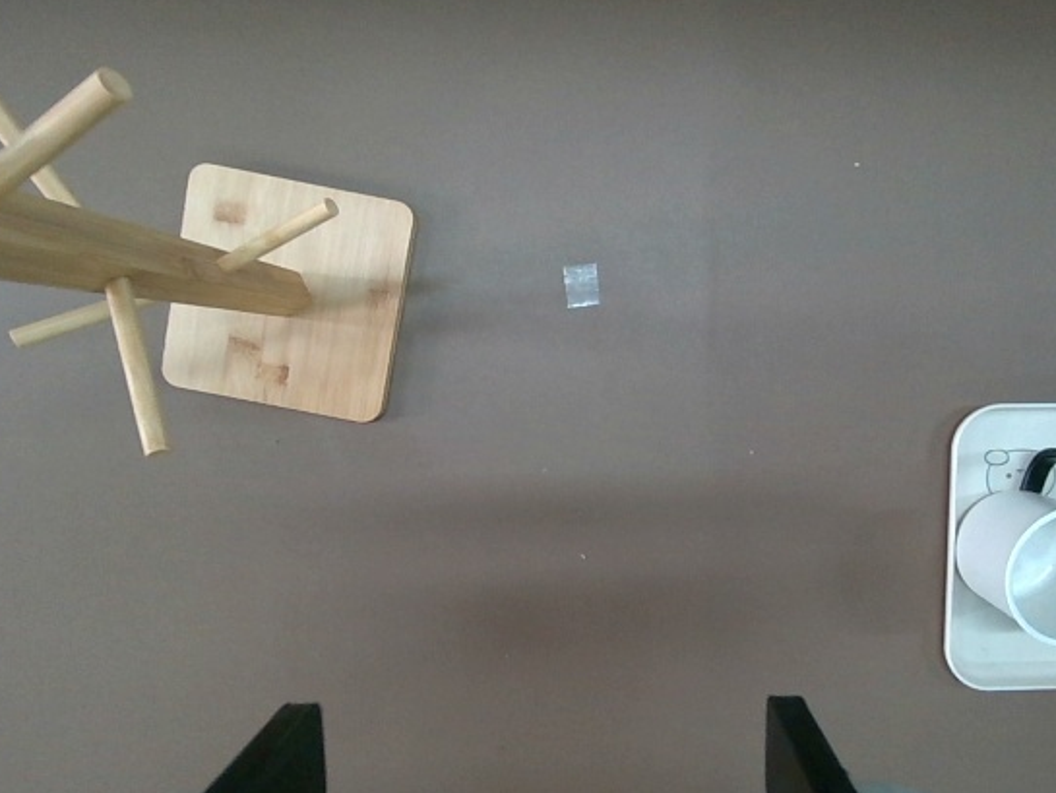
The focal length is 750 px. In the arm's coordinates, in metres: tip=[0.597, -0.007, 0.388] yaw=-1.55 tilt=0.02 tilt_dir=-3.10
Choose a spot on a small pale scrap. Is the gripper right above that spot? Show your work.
Small pale scrap: at (580, 278)
Going straight down, the gripper lands at: (584, 457)
Error right in the image ≈ 0.000 m
Error up in the image ≈ 0.131 m
Image right, in the arm's axes = (cos(yaw), sin(yaw)) = (cos(-1.55), sin(-1.55)) = (0.021, -1.000)
Image up, in the arm's axes = (-sin(yaw), cos(yaw)) = (1.000, 0.021)
Move = error right × image right + error up × image up = 0.000 × (0.021, -1.000) + 0.131 × (1.000, 0.021) = (0.131, 0.003) m
New position = tip + move = (0.597, -0.007) + (0.131, 0.003) = (0.728, -0.004) m
Distance to move = √(0.131² + 0.003²) = 0.131 m
Lined up (within 0.02 m)? 0.131 ≥ 0.02, so no
